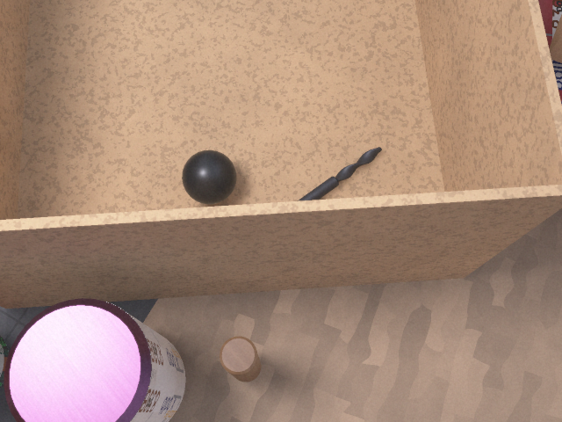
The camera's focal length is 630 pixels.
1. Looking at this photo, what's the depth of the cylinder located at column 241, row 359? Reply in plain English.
The camera is 12.5 inches from the cylinder located at column 241, row 359.
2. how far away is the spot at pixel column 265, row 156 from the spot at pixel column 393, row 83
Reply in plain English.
Estimated: 4.3 inches.
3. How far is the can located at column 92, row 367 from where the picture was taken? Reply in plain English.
That's 11.1 inches.
